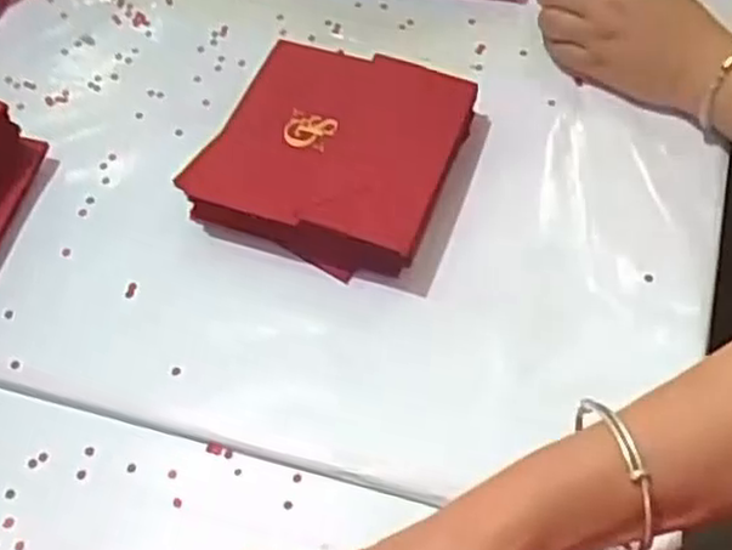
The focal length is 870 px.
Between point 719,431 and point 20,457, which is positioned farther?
point 20,457

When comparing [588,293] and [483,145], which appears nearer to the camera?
[588,293]

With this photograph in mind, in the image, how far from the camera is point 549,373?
48.2cm

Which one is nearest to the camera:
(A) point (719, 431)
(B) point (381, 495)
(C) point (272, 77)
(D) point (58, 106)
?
(A) point (719, 431)

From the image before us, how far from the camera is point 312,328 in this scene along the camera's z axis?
1.646 feet

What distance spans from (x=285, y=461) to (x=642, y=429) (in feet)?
0.698

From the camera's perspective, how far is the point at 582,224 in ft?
1.744

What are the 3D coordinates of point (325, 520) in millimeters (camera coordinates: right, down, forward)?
(-21, 126, 450)

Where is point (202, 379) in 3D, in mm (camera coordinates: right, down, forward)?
(-92, 59, 494)

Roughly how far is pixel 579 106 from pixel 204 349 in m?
0.292

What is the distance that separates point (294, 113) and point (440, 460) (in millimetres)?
231

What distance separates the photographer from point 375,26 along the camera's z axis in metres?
0.630

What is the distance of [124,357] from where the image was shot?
504 mm

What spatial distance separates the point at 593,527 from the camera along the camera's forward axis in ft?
1.017

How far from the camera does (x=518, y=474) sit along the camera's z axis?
0.320 metres

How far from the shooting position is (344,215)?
0.490 m

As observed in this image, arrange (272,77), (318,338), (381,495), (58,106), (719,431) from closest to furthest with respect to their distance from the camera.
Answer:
(719,431), (381,495), (318,338), (272,77), (58,106)

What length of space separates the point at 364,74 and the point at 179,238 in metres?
0.157

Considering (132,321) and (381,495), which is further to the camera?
(132,321)

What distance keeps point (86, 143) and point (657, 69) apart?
38.4 centimetres

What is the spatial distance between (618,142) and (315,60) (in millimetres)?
205

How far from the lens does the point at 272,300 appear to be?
1.691 feet

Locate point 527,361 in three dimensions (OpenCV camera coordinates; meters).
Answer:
(0.090, 0.048, 0.485)
